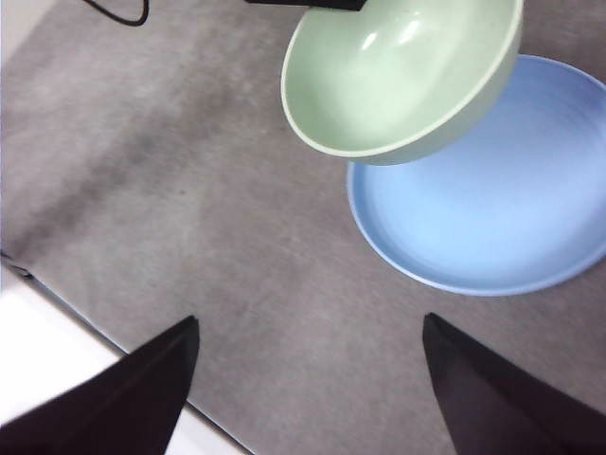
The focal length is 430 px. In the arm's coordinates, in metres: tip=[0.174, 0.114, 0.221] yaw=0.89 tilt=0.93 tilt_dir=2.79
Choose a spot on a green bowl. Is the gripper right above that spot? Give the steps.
Green bowl: at (398, 77)
Where the gripper would land: (424, 402)
Error right in the image ≈ 0.020 m (measured parallel to the ground, though from here the point appears left of the landing spot)
Error up in the image ≈ 0.188 m
Image right, in the arm's axes = (cos(yaw), sin(yaw)) = (cos(0.89), sin(0.89)) = (0.629, 0.777)
Image up, in the arm's axes = (-sin(yaw), cos(yaw)) = (-0.777, 0.629)
Move = error right × image right + error up × image up = 0.020 × (0.629, 0.777) + 0.188 × (-0.777, 0.629) = (-0.133, 0.134) m
Goal = tip + move = (0.174, 0.114) + (-0.133, 0.134) = (0.041, 0.248) m
Length of the move = √((-0.133)² + 0.134²) = 0.189 m
Lined up (within 0.02 m)? 0.189 ≥ 0.02, so no
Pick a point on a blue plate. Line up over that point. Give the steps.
Blue plate: at (492, 199)
Where the gripper would land: (424, 402)
Error right in the image ≈ 0.068 m
Error up in the image ≈ 0.140 m
Image right, in the arm's axes = (cos(yaw), sin(yaw)) = (cos(0.89), sin(0.89)) = (0.629, 0.777)
Image up, in the arm's axes = (-sin(yaw), cos(yaw)) = (-0.777, 0.629)
Move = error right × image right + error up × image up = 0.068 × (0.629, 0.777) + 0.140 × (-0.777, 0.629) = (-0.066, 0.141) m
Goal = tip + move = (0.174, 0.114) + (-0.066, 0.141) = (0.108, 0.255) m
Length of the move = √((-0.066)² + 0.141²) = 0.156 m
Lined up to begin with (within 0.02 m)? 0.156 ≥ 0.02, so no
